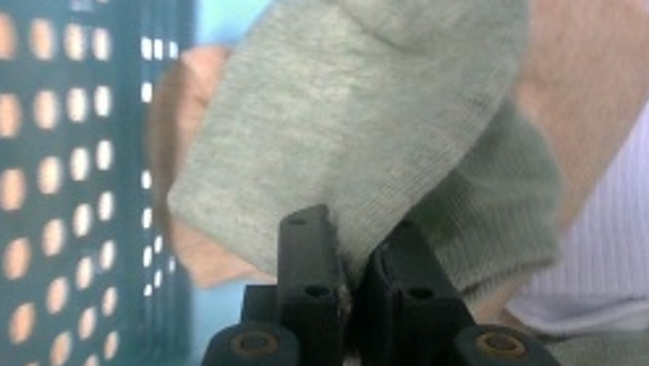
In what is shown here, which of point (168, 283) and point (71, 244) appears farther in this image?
point (168, 283)

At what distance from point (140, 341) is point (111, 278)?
0.105 feet

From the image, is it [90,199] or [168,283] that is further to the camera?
[168,283]

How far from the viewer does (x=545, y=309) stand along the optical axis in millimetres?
163

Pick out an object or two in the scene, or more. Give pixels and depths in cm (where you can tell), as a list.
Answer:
- tan sock (597, 45): 14.0 cm
- green sock (372, 84)
- basket wall (48, 179): 12.6 cm

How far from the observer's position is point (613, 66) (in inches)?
5.56

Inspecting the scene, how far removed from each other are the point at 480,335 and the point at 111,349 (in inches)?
5.18

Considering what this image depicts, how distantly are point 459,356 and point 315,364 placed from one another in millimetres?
19

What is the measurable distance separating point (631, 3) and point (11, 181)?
0.146 meters

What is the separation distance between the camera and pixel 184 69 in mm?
166

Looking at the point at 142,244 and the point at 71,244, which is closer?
the point at 71,244

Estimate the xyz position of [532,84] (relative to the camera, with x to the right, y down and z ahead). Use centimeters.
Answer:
(4.9, -2.3, 14.1)

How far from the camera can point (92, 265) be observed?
153 mm

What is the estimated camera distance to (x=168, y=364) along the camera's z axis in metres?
0.185

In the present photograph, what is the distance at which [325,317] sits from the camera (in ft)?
0.250

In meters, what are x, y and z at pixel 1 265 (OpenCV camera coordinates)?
(-0.066, 0.017, 0.111)

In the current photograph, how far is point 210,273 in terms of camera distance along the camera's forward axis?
6.87 inches

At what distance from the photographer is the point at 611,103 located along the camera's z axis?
0.143 m
